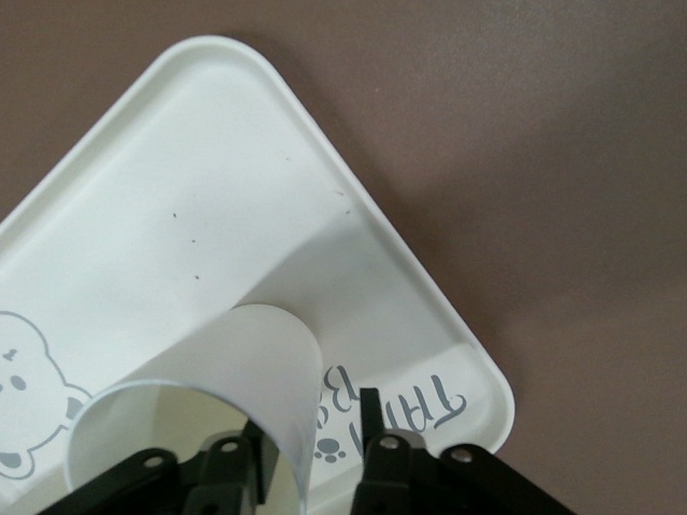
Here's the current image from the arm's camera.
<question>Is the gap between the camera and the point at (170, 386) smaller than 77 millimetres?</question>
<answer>no</answer>
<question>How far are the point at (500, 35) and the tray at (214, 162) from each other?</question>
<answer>~125 millimetres</answer>
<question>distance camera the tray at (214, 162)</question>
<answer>~180 millimetres</answer>
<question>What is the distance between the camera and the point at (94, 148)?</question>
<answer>~180 millimetres</answer>
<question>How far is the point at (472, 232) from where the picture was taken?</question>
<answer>~176 millimetres</answer>
